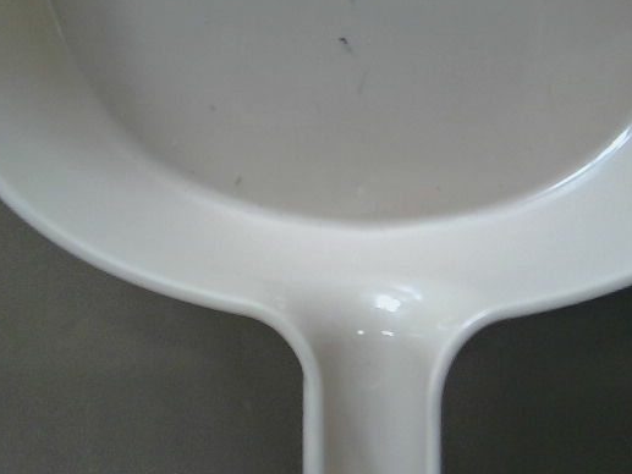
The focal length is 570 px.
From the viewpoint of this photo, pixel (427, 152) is 18 centimeters away.
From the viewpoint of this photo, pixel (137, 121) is 18 centimeters away.
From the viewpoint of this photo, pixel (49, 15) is 17 centimeters away.
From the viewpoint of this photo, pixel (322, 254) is 17 centimeters away.
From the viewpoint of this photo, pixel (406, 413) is 13 centimeters away.
